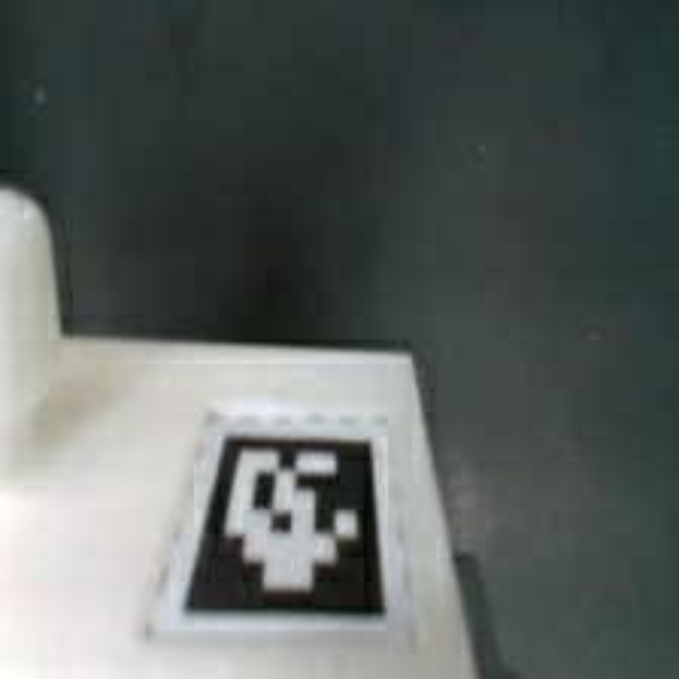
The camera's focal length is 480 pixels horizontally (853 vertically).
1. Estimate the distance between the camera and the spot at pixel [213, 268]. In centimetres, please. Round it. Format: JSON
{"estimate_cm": 13}
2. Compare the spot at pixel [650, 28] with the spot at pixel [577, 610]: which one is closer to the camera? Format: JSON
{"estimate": "spot at pixel [650, 28]"}
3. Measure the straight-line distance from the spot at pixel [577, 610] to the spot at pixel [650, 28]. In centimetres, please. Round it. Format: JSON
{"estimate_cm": 9}
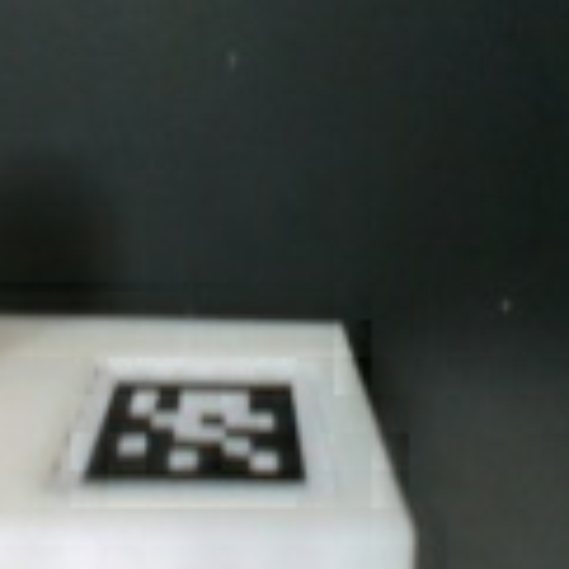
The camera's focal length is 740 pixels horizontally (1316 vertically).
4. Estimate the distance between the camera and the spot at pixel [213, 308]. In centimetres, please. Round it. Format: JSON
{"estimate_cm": 11}
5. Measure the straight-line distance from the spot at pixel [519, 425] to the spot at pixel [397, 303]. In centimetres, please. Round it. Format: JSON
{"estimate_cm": 2}
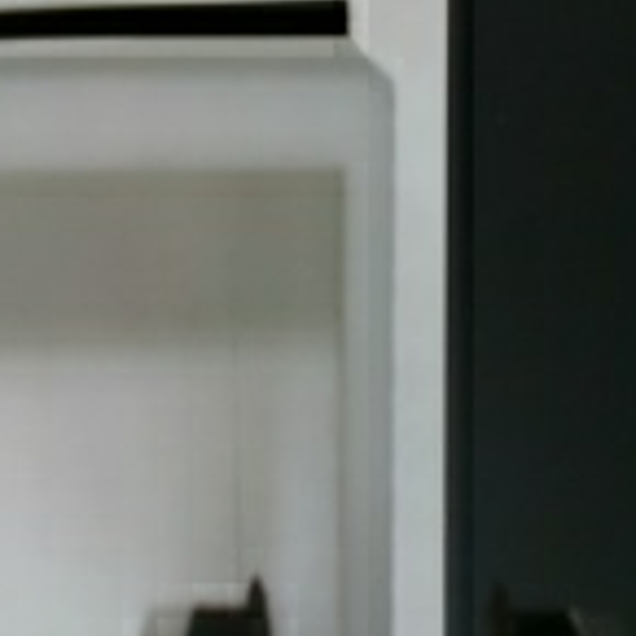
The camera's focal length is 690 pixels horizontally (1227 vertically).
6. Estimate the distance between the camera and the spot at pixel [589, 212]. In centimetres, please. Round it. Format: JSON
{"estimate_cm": 18}
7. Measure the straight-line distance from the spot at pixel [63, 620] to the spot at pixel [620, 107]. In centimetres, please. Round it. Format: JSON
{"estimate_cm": 14}
